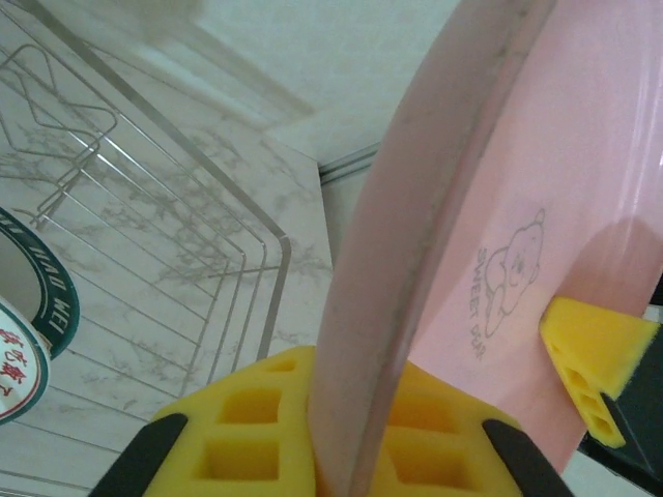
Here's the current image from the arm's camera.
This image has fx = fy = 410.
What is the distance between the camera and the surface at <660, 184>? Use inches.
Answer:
6.5 inches
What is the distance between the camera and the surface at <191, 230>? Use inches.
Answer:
19.7 inches
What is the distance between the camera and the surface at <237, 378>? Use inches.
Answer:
3.0 inches
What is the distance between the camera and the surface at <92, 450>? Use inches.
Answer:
13.8 inches
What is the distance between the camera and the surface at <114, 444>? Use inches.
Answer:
14.4 inches
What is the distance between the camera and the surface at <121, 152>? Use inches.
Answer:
17.8 inches
